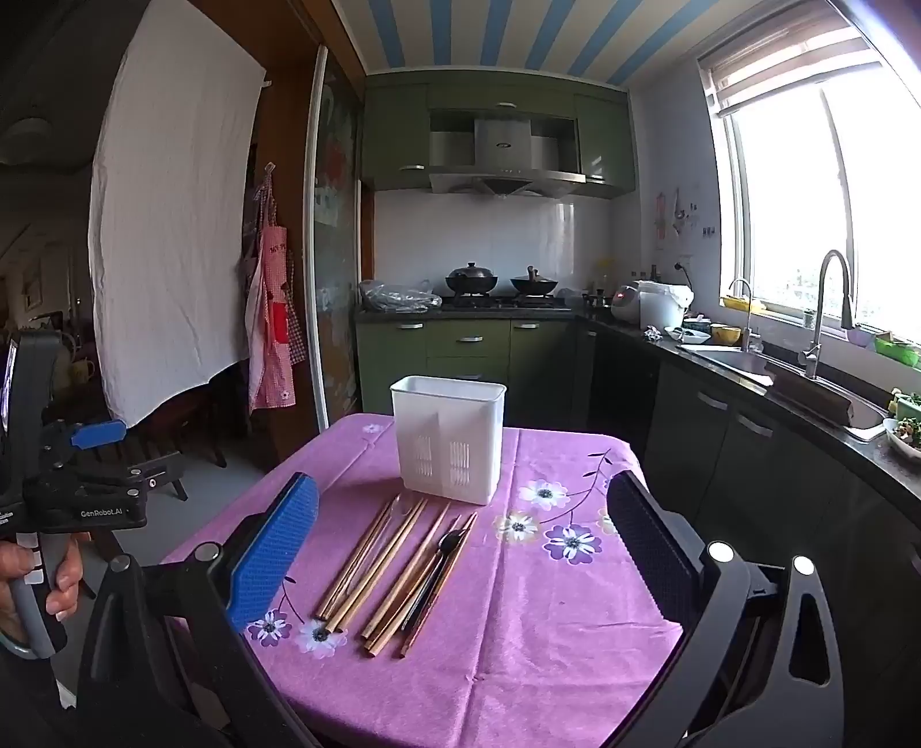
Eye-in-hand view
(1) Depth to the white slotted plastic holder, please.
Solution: About 43.5 cm.
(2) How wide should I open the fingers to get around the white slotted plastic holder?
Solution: About 14.1 cm.
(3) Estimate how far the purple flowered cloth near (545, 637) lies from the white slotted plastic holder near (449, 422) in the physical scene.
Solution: About 27.4 cm.
